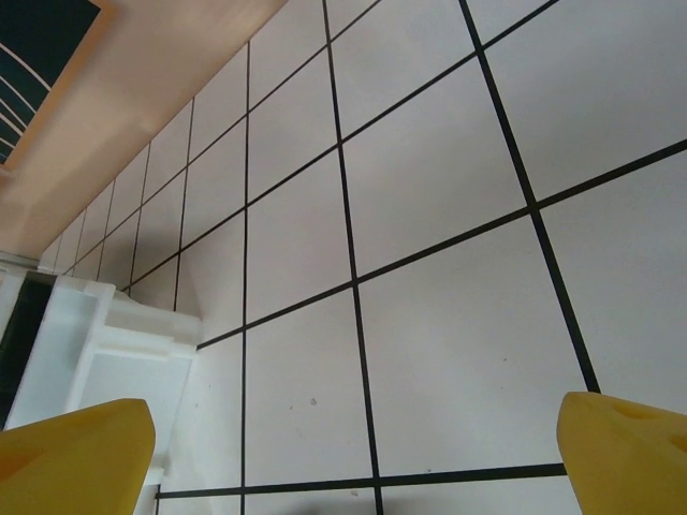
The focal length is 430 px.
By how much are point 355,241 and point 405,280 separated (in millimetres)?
44

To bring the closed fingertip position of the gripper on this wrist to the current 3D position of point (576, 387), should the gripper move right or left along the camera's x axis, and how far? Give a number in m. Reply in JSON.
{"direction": "right", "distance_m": 0.082}

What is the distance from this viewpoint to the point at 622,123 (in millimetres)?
167

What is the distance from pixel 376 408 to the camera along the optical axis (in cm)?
20.5

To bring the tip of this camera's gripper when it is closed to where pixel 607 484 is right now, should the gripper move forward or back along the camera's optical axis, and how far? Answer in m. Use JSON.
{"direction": "back", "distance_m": 0.017}

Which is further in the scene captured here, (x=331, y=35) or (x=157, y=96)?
(x=157, y=96)

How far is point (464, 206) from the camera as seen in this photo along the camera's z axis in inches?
8.04

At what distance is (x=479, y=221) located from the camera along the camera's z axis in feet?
0.645

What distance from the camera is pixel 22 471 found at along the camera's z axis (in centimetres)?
6.2

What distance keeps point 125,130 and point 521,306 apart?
1.725 ft

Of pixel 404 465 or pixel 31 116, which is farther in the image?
pixel 31 116

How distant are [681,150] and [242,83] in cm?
35.9

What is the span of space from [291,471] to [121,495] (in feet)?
0.532

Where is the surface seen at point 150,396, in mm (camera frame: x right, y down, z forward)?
(-140, 98, 307)

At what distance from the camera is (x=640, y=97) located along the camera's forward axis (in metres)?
0.165

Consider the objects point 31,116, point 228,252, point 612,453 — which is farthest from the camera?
point 31,116

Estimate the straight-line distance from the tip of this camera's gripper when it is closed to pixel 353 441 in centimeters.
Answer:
12.7

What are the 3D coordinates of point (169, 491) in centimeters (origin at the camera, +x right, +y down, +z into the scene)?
(-12.3, 16.3, 29.8)

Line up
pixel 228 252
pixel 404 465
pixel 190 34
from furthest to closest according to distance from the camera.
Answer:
1. pixel 190 34
2. pixel 228 252
3. pixel 404 465

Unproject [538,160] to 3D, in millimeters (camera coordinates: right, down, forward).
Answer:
(86, -45, 186)

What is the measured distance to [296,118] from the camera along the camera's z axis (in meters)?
0.324

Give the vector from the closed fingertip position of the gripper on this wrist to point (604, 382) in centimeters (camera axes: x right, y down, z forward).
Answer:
(8.9, 0.8, 5.3)

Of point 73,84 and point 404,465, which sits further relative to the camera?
point 73,84

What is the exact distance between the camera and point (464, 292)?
7.54 inches

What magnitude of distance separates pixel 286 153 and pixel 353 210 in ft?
0.319

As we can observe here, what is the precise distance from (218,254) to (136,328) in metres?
0.086

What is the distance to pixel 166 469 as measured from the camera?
0.308 metres
